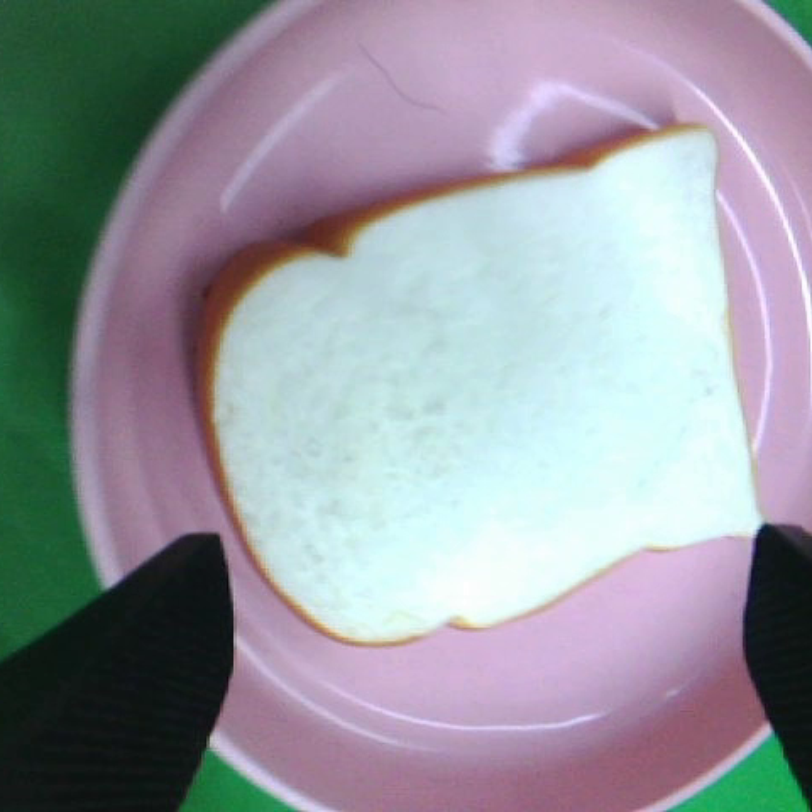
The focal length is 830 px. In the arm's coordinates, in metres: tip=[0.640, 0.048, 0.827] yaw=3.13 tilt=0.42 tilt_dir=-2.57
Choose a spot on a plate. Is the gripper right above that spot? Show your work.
Plate: at (613, 701)
Going straight down, the gripper lands at: (378, 477)
Gap right in the picture ≈ 0.070 m
Gap up in the picture ≈ -0.073 m
Picture right, in the arm's axes = (cos(yaw), sin(yaw)) = (cos(3.13), sin(3.13)) = (-1.000, 0.012)
Picture up, in the arm's axes = (-sin(yaw), cos(yaw)) = (-0.012, -1.000)
Move = gap right · picture right + gap up · picture up = 0.070 · (-1.000, 0.012) + (-0.073) · (-0.012, -1.000) = (-0.069, 0.074) m
Goal = tip + move = (0.640, 0.048) + (-0.069, 0.074) = (0.571, 0.122) m
Distance to move = √((-0.069)² + 0.074²) = 0.101 m
Lined up (within 0.02 m)? 0.101 ≥ 0.02, so no
